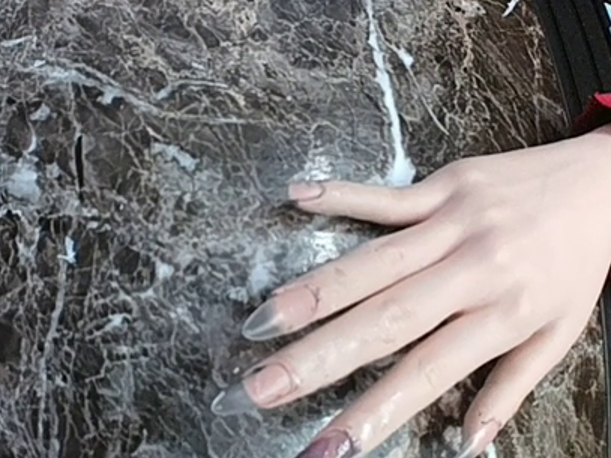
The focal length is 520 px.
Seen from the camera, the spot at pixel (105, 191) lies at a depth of 15.1 cm.
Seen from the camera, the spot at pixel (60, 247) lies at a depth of 14.2 cm.
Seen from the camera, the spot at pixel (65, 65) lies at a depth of 15.5 cm.
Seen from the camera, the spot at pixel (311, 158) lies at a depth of 18.1 cm.
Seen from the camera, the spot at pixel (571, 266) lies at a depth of 17.5 cm.
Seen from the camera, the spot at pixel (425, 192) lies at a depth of 17.5 cm.
